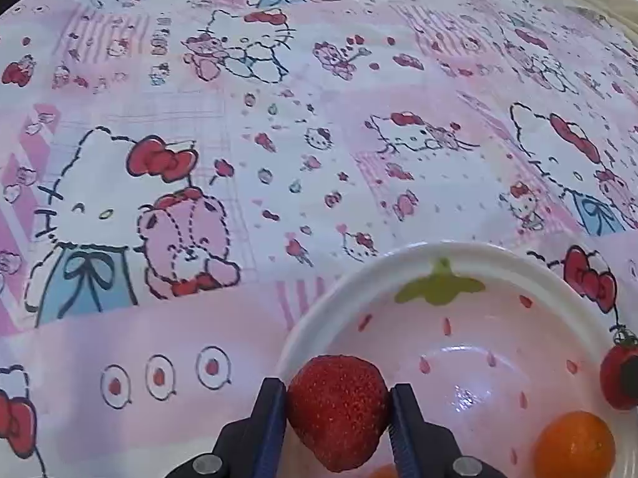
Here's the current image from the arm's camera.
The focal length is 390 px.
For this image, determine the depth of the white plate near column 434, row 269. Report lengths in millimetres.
Roughly 185 millimetres
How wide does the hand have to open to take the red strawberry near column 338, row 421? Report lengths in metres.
Roughly 0.032 metres
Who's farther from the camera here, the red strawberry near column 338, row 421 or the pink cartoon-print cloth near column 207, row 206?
The pink cartoon-print cloth
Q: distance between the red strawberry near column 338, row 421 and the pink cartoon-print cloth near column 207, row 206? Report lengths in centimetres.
Roughly 12.5 centimetres
